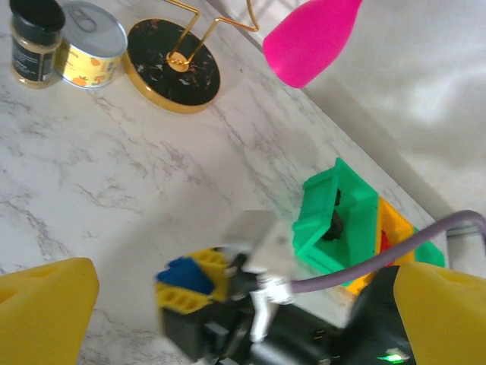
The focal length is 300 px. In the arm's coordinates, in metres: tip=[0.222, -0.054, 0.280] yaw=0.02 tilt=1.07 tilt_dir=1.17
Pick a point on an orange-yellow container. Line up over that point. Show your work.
Orange-yellow container: pixel (93, 46)
Going straight down, the gripper lands at: (82, 295)
Error right in the picture ≈ -0.053 m (measured parallel to the ground, though from here the point appears right of the landing spot)
Error up in the picture ≈ 0.258 m
Picture right, in the arm's axes = (cos(yaw), sin(yaw)) = (cos(0.02), sin(0.02)) = (1.000, 0.020)
Picture up, in the arm's axes = (-sin(yaw), cos(yaw)) = (-0.020, 1.000)
Move = error right · picture right + error up · picture up = -0.053 · (1.000, 0.020) + 0.258 · (-0.020, 1.000) = (-0.058, 0.257) m
Goal = tip + move = (0.222, -0.054) + (-0.058, 0.257) = (0.164, 0.203) m
Distance to move = √((-0.058)² + 0.257²) = 0.263 m
Lined up before moving (within 0.02 m)? 0.263 ≥ 0.02, so no
